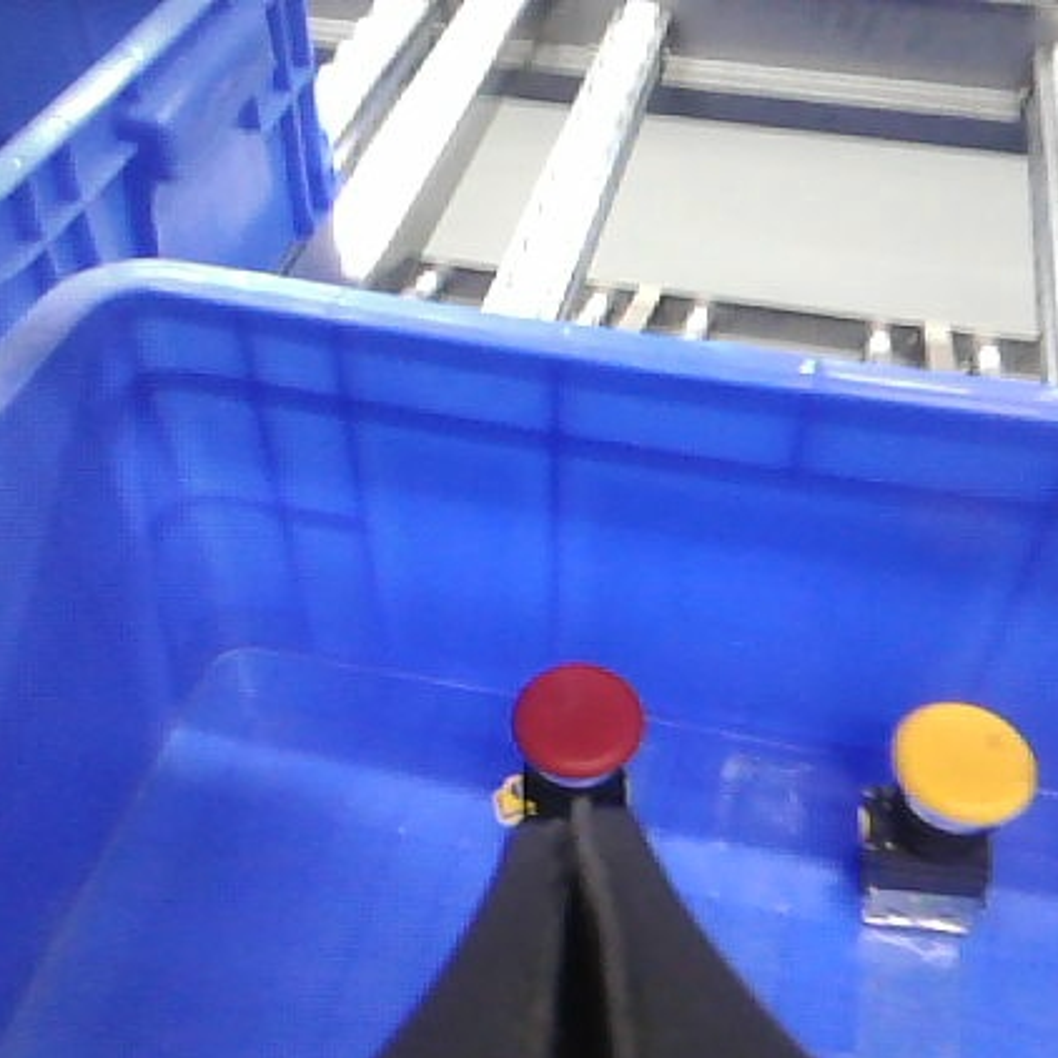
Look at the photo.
A guess about which side of the yellow button seen at (963, 763) the red button seen at (577, 713) is on turned out correct. Which side was guessed, left or right?
left
Suppose a toss meant for the yellow button seen at (963, 763) hit the red button seen at (577, 713) instead. Did it go wide to the left or right of the target, as seen by the camera?
left
